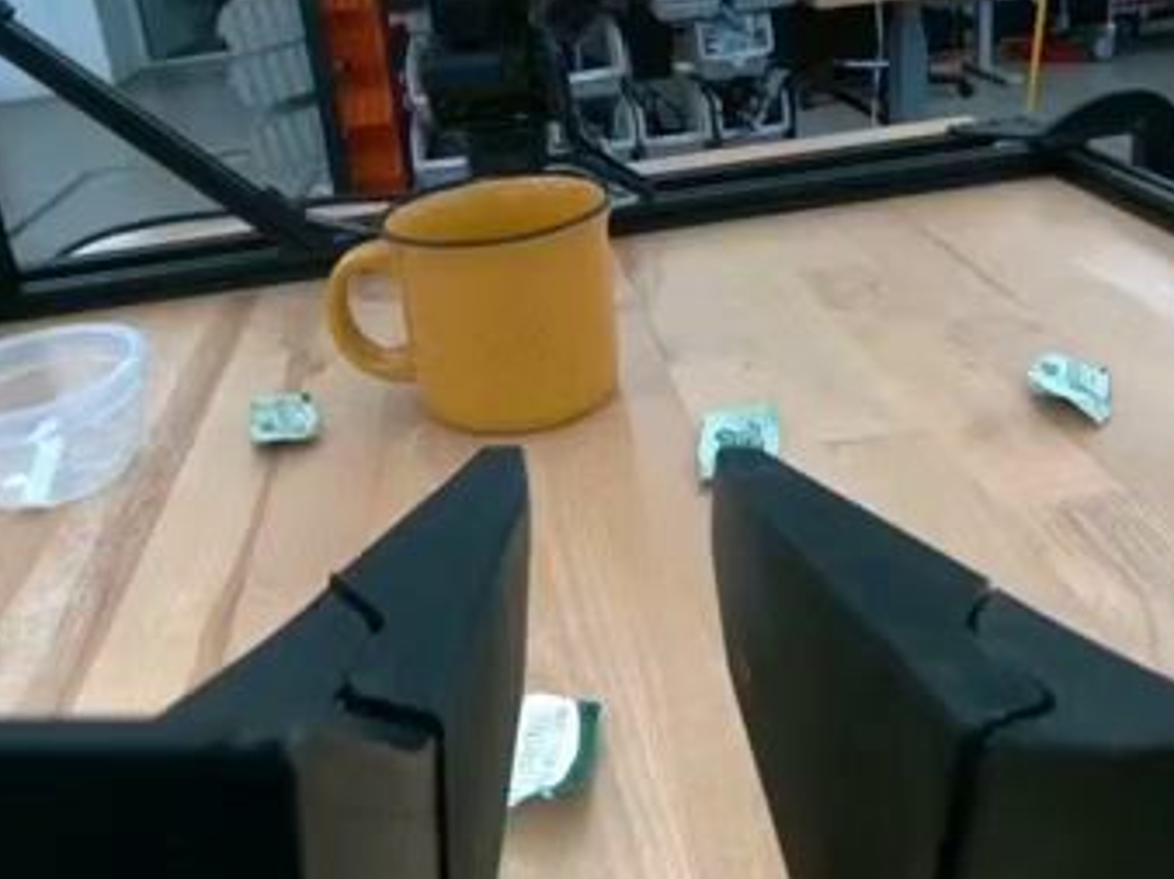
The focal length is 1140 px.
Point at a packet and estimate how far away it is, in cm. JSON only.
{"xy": [554, 745], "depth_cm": 32.1}
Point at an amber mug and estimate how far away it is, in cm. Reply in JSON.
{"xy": [498, 307], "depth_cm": 48.5}
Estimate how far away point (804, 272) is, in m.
0.646
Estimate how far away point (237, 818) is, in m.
0.036
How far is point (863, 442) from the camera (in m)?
0.463
